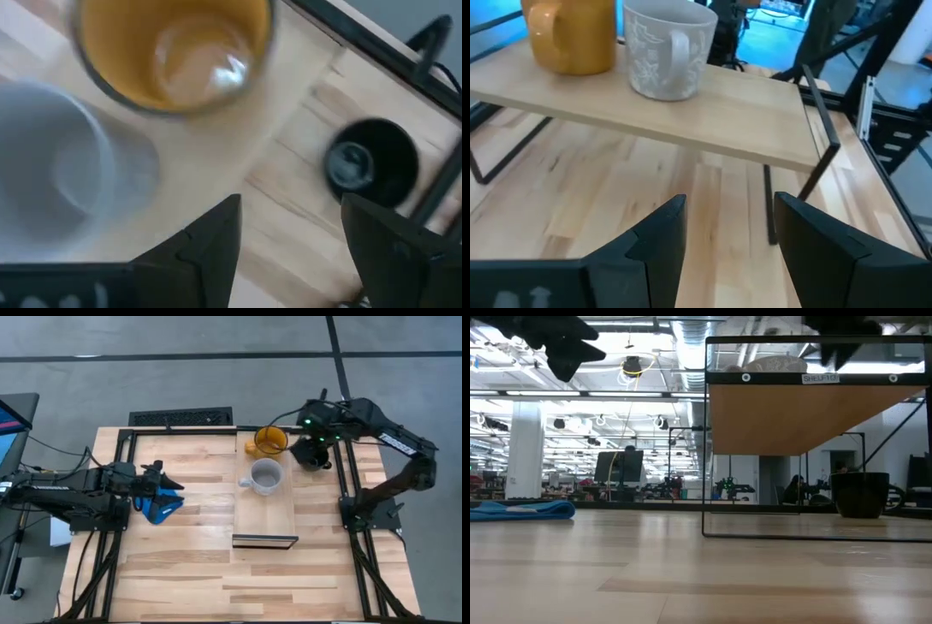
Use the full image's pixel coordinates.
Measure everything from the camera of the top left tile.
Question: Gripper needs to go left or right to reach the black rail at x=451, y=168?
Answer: Right.

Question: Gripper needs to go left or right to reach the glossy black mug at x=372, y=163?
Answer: Right.

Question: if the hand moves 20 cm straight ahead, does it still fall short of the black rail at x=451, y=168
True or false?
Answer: True.

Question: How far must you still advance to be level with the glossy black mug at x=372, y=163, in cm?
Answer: 26 cm.

